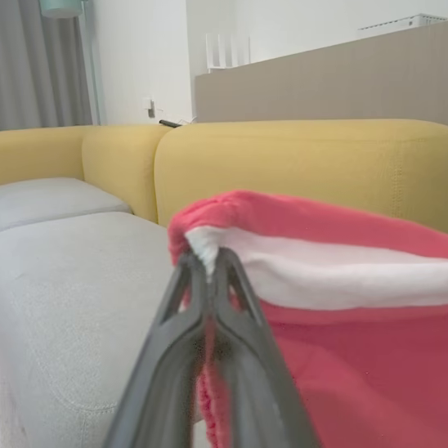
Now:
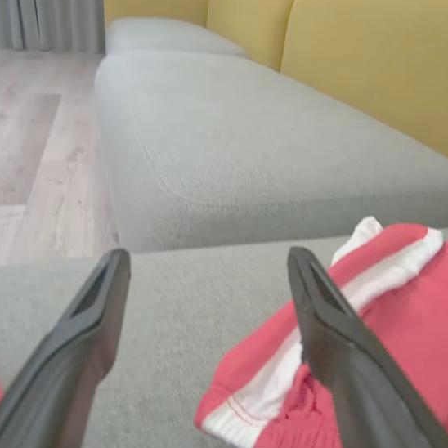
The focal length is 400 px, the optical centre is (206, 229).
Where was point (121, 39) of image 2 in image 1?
[1, 213]
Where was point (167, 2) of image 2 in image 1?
[42, 163]
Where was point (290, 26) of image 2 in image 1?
[156, 178]
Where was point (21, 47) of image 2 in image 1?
out of view
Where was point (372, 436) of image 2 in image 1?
on the gripper
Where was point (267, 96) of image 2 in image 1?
[145, 262]
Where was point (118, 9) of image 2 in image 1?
out of view
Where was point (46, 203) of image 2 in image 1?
out of view
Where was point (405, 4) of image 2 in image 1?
[238, 163]
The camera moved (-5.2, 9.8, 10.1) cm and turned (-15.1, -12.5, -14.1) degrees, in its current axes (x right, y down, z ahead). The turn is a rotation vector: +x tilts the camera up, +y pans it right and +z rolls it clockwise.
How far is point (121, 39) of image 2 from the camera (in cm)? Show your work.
In image 1: (1, 213)
Lens distortion: small
With the camera's turn undone = (1, 213) rotated by (15.1, 12.5, 14.1) degrees = (115, 71)
Shift in y = 71 - 39 = 32 px
Pixels from centre = 71 - 229 = -158 px
Depth = (focal length × move down - pixels from centre × move ahead) / shift = (400 × 9.8 - (-158) × 10.1) / 32 = (3920 - (-1595.8)) / 32 = 5515.8 / 32 = 172.4 cm
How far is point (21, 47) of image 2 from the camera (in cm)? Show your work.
In image 1: out of view, so can't triangulate
Estimated depth ≈ 305.8 cm
